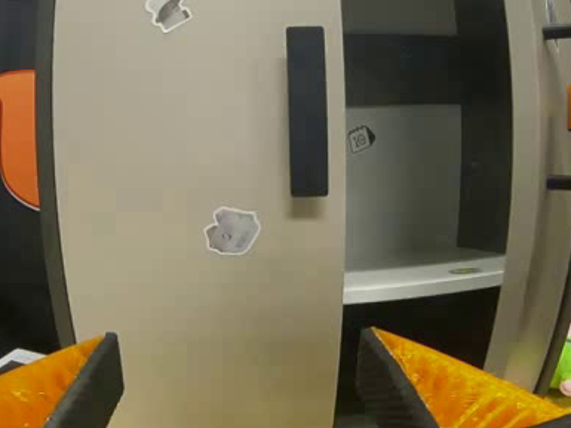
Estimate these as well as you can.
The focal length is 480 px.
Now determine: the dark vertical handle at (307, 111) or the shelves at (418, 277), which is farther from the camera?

The shelves.

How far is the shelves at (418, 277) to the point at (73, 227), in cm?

35.2cm.

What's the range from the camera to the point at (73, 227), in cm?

37.9cm.

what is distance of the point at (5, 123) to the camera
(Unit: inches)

28.8in.

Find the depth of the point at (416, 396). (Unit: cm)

11.4cm.

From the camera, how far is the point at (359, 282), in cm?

50.7cm.

